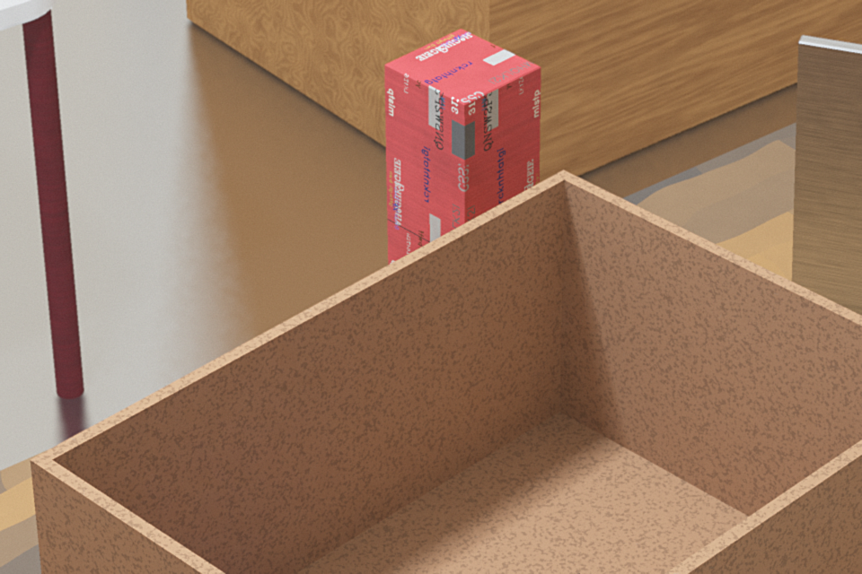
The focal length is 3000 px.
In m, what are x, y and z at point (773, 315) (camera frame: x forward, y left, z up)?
(1.672, -0.191, -0.016)

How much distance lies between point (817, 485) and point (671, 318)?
25.0 centimetres

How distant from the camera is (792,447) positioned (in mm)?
1705

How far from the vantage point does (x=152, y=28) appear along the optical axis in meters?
3.643

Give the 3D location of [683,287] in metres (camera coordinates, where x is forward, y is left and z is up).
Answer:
(1.717, -0.145, 0.000)

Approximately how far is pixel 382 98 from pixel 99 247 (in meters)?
0.372

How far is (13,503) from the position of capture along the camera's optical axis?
1777mm

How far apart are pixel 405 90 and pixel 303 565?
29.8cm

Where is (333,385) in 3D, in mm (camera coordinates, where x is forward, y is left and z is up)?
(1672, 54, -55)

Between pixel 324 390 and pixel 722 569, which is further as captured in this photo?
pixel 324 390

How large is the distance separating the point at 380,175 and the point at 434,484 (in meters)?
1.589

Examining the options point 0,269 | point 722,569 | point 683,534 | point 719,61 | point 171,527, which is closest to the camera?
point 722,569

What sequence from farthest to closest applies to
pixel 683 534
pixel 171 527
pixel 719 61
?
pixel 719 61, pixel 683 534, pixel 171 527

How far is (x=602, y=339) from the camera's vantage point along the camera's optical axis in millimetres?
1789

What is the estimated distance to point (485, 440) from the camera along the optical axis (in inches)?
70.89

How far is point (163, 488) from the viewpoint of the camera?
63.03 inches

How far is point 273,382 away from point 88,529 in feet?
0.538

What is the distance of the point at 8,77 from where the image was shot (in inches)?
139.48

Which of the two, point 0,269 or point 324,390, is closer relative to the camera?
point 324,390

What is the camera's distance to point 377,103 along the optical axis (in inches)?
132.88

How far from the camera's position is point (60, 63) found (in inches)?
140.60

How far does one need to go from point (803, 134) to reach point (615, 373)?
19.0 centimetres
